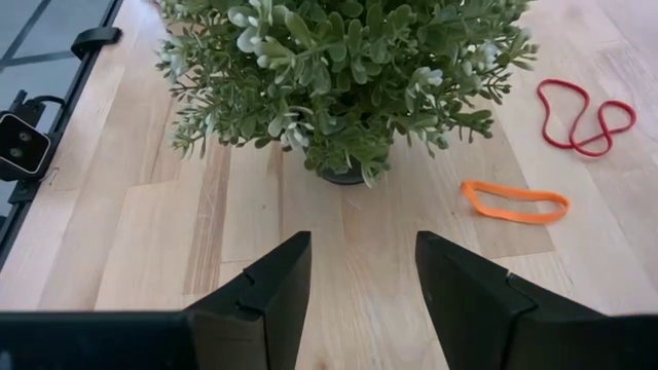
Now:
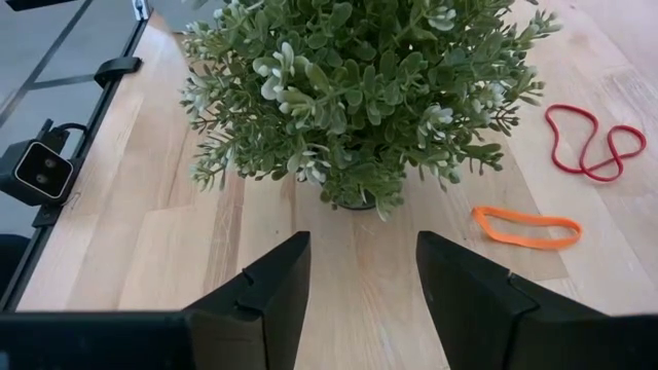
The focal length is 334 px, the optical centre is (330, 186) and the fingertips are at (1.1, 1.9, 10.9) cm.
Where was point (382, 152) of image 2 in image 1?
[369, 120]
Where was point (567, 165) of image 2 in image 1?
[556, 140]
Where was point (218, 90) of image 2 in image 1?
[196, 51]
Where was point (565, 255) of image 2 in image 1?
[553, 229]
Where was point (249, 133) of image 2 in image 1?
[228, 95]
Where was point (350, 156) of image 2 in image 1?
[334, 120]
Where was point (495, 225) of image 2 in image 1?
[484, 200]
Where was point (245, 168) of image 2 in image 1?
[225, 134]
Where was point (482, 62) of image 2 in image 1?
[475, 17]
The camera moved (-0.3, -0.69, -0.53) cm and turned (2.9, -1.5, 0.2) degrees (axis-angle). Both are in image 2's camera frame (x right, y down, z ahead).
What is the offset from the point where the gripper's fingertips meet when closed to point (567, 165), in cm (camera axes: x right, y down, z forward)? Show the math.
Match in image 1: (556, 140)
Lens distortion: small
Without the rotation = (556, 140) rotated by (-2.9, 1.5, -0.2) degrees = (567, 156)
Shift in y = 156 − 165 = -9 px, too small to triangulate
Depth by eye ≈ 26.4 cm
Right of the camera ≈ 18.9 cm
Down from the camera ≈ -1.7 cm
Offset = (right, down, depth) − fingertips = (18.9, -1.7, 26.4) − (1.1, 1.9, 10.9) = (17.8, -3.6, 15.5) cm
Would closing now pinch that exact spot? no
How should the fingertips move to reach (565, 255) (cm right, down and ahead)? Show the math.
Match in image 1: (553, 229)
Lens distortion: small
Without the rotation = (553, 229) rotated by (-2.9, 1.5, -0.2) degrees = (568, 246)
Shift in y = 246 − 255 = -9 px, too small to triangulate
Depth by eye ≈ 22.7 cm
Right of the camera ≈ 16.2 cm
Down from the camera ≈ 4.7 cm
Offset = (right, down, depth) − fingertips = (16.2, 4.7, 22.7) − (1.1, 1.9, 10.9) = (15.1, 2.8, 11.8) cm
Would closing now pinch that exact spot? no
